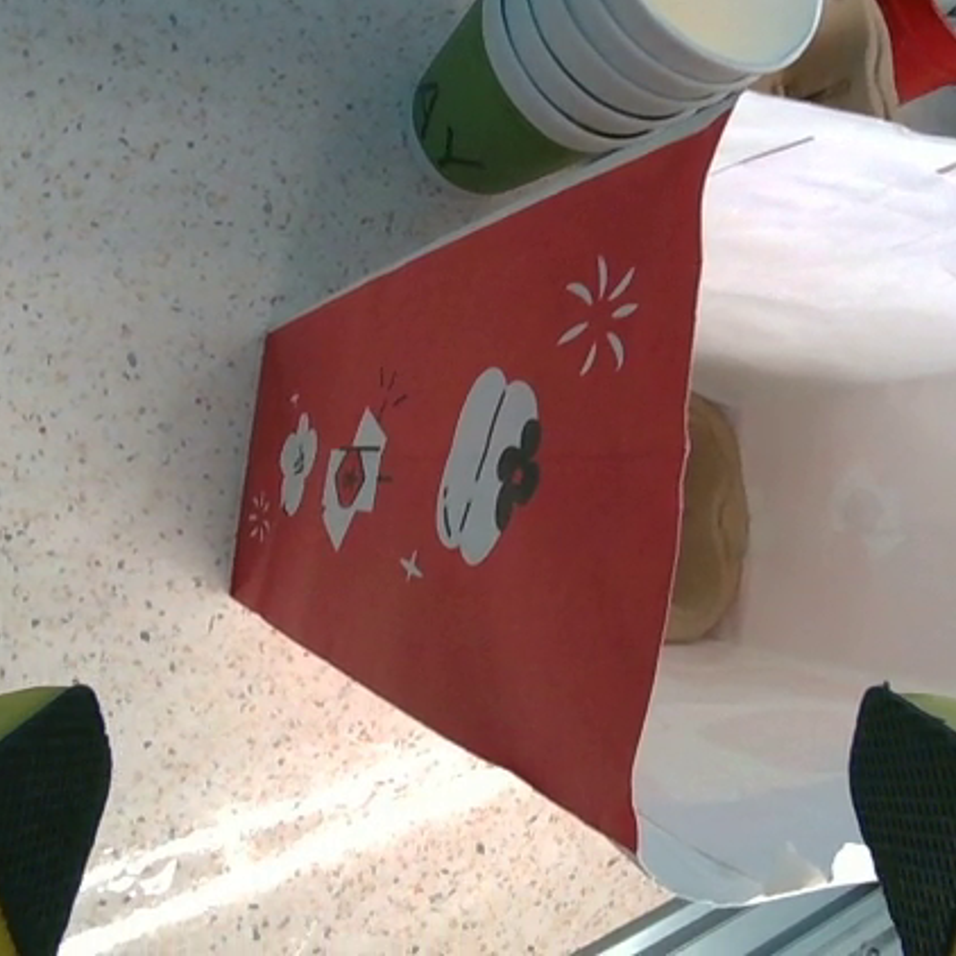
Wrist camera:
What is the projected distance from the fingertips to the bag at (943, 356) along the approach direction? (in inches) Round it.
Around 8 in

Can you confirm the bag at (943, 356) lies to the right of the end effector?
Yes

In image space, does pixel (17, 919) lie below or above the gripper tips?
Below

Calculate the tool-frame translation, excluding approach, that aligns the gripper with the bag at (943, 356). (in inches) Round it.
Right 6 in, down 2 in

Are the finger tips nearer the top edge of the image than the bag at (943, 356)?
No

